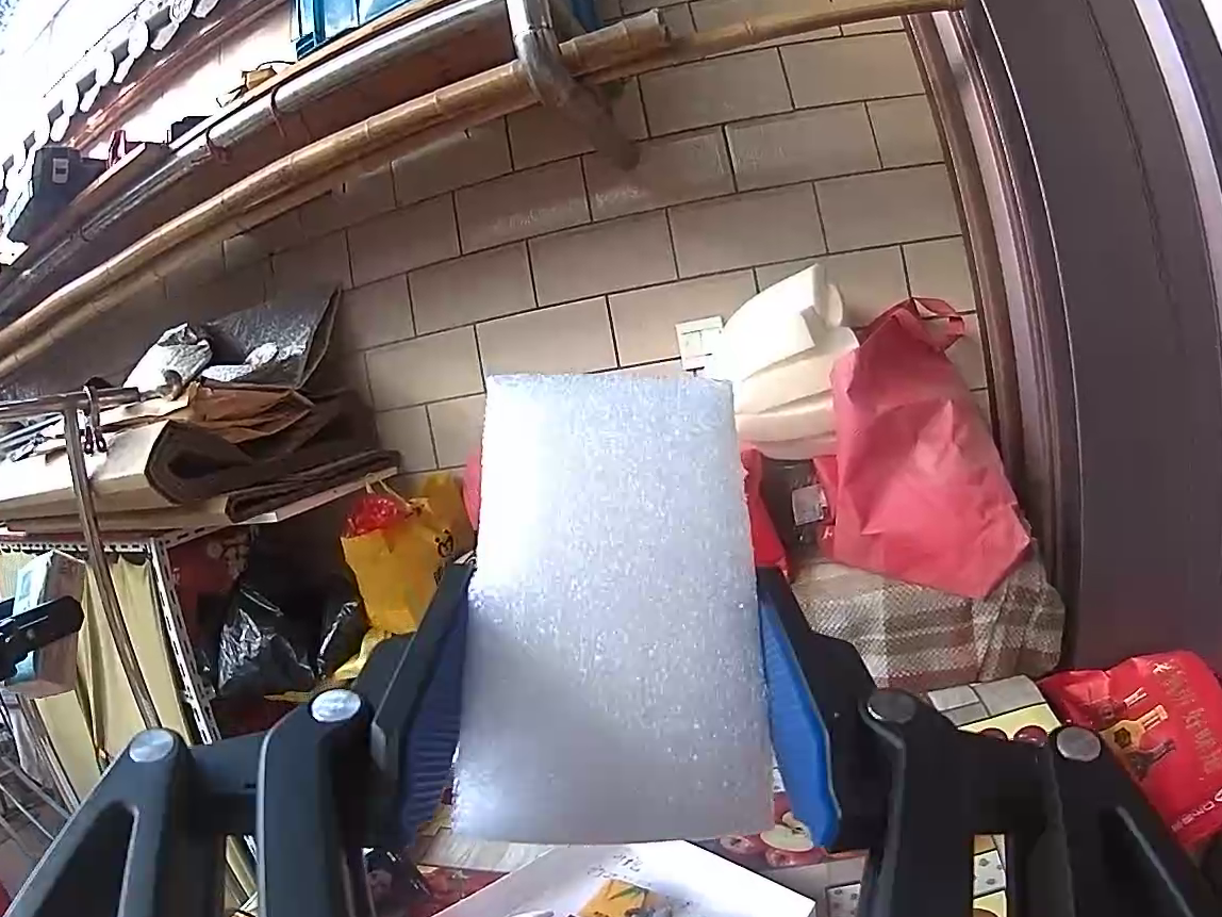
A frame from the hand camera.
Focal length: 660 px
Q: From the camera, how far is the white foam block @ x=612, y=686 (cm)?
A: 9.6cm
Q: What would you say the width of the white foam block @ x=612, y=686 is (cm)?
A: 4.7cm
